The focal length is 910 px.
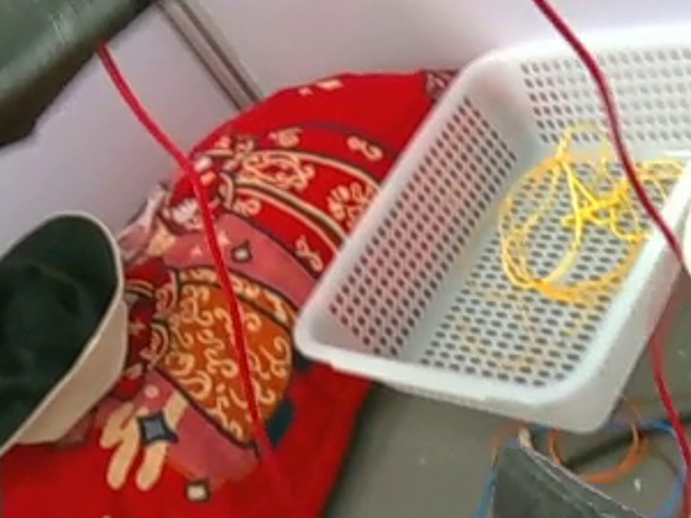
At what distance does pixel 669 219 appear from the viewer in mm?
607

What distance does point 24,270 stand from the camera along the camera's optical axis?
29.45 inches

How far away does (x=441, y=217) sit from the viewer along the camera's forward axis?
0.814m

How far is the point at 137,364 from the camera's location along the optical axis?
714 millimetres

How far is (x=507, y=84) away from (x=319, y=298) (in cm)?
27.8

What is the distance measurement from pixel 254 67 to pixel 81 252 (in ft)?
1.315

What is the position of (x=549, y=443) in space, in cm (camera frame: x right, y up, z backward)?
(14.6, -13.3, -65.5)

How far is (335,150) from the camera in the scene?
79.4 centimetres

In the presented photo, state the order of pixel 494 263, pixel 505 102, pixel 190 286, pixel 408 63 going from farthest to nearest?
1. pixel 408 63
2. pixel 505 102
3. pixel 494 263
4. pixel 190 286

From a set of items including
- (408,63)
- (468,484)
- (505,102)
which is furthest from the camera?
(408,63)

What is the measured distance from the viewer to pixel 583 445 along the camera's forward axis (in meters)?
0.640

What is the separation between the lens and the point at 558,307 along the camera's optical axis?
0.734m

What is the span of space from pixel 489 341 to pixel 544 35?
274mm

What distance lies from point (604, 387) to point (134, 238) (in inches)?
17.20

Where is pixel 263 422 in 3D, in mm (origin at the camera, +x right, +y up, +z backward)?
(-64, -128, -694)

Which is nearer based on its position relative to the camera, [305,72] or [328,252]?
[328,252]

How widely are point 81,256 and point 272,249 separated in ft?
0.516

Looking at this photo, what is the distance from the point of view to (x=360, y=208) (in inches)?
30.64

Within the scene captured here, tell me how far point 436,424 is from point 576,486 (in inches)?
24.16

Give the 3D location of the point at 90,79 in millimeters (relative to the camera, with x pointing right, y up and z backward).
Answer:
(-270, 189, -955)

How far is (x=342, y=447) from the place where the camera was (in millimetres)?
724

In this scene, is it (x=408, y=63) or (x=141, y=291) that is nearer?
(x=141, y=291)

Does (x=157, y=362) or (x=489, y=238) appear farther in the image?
(x=489, y=238)
